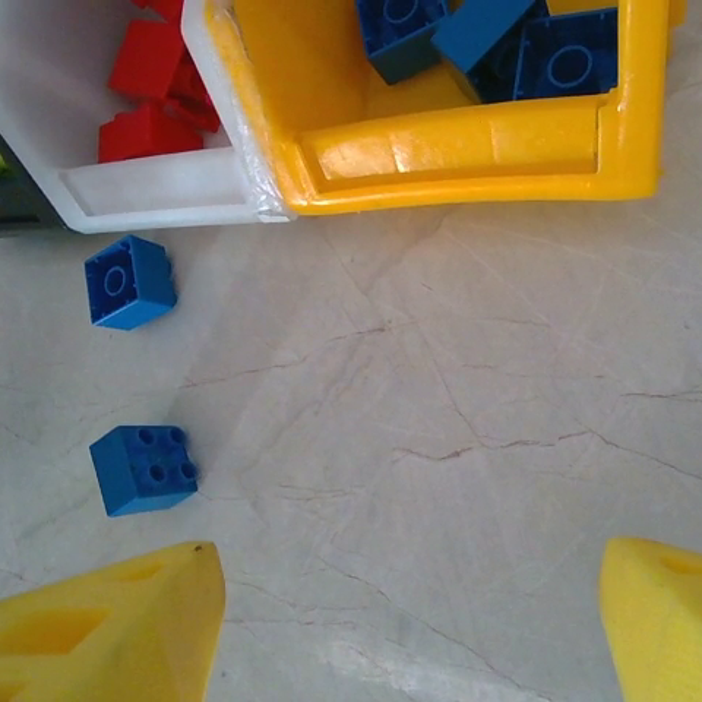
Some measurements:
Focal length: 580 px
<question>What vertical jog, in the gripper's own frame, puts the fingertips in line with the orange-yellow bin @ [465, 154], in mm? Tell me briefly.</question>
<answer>You'd move 51 mm up.</answer>
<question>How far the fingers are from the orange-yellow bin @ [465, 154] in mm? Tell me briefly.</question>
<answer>Around 121 mm to the orange-yellow bin @ [465, 154].</answer>
